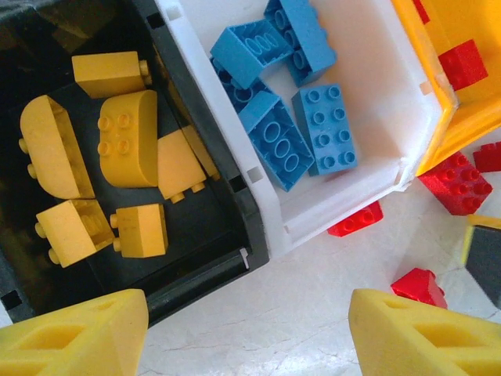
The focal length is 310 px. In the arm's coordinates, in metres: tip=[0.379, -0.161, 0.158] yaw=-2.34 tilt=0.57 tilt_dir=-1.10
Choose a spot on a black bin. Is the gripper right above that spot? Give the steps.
Black bin: at (200, 274)
Going straight down, the gripper lands at: (215, 260)
Error right in the image: about -0.010 m
Error up in the image: about -0.008 m
Image right, in the arm's axes = (cos(yaw), sin(yaw)) = (cos(-2.34), sin(-2.34)) = (-0.696, -0.718)
Image up, in the arm's axes = (-sin(yaw), cos(yaw)) = (0.718, -0.696)
Move = error right * image right + error up * image up = -0.010 * (-0.696, -0.718) + (-0.008) * (0.718, -0.696) = (0.001, 0.013) m
Goal = tip + move = (0.379, -0.161) + (0.001, 0.013) = (0.380, -0.148) m
Length of the move = sqrt(0.001^2 + 0.013^2) = 0.013 m
Lined up (within 0.02 m)? 0.013 < 0.02, so yes
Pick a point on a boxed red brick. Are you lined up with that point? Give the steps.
Boxed red brick: at (462, 63)
Going straight down, the gripper lands at: (215, 260)
Error right in the image: about 0.188 m
Error up in the image: about 0.141 m
Image right, in the arm's axes = (cos(yaw), sin(yaw)) = (cos(-2.34), sin(-2.34)) = (-0.696, -0.718)
Image up, in the arm's axes = (-sin(yaw), cos(yaw)) = (0.718, -0.696)
Move = error right * image right + error up * image up = 0.188 * (-0.696, -0.718) + 0.141 * (0.718, -0.696) = (-0.030, -0.233) m
Goal = tip + move = (0.379, -0.161) + (-0.030, -0.233) = (0.349, -0.394) m
Length of the move = sqrt((-0.030)^2 + (-0.233)^2) = 0.235 m
Lined up (within 0.02 m)? 0.235 >= 0.02, so no
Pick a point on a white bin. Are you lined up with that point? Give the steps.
White bin: at (376, 102)
Going straight down, the gripper lands at: (215, 260)
Error right in the image: about 0.109 m
Error up in the image: about 0.103 m
Image right, in the arm's axes = (cos(yaw), sin(yaw)) = (cos(-2.34), sin(-2.34)) = (-0.696, -0.718)
Image up, in the arm's axes = (-sin(yaw), cos(yaw)) = (0.718, -0.696)
Move = error right * image right + error up * image up = 0.109 * (-0.696, -0.718) + 0.103 * (0.718, -0.696) = (-0.002, -0.150) m
Goal = tip + move = (0.379, -0.161) + (-0.002, -0.150) = (0.377, -0.311) m
Length of the move = sqrt((-0.002)^2 + (-0.150)^2) = 0.150 m
Lined up (within 0.02 m)? 0.150 >= 0.02, so no
